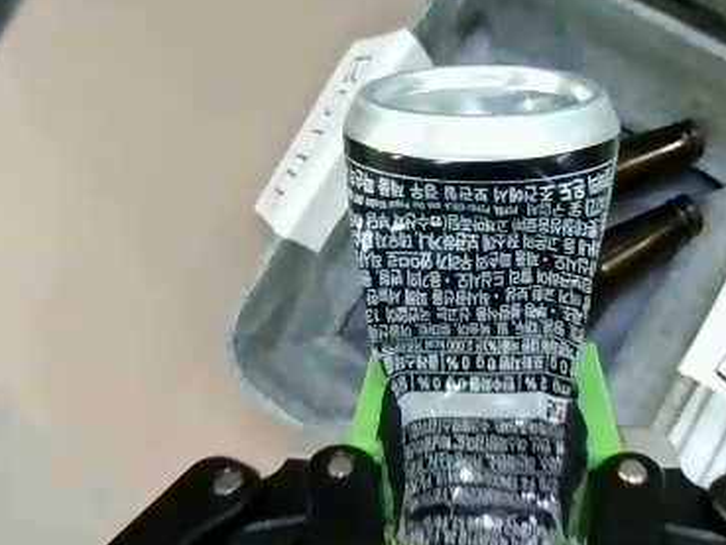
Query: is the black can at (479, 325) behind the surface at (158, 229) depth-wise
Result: No.
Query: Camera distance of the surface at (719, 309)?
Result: ~31.3 cm.
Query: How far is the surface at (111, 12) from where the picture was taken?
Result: ~52.5 cm.
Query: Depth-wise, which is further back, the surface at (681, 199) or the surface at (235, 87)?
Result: The surface at (235, 87).
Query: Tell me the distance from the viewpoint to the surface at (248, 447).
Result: ~46.2 cm.
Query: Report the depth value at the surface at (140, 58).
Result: ~51.4 cm.
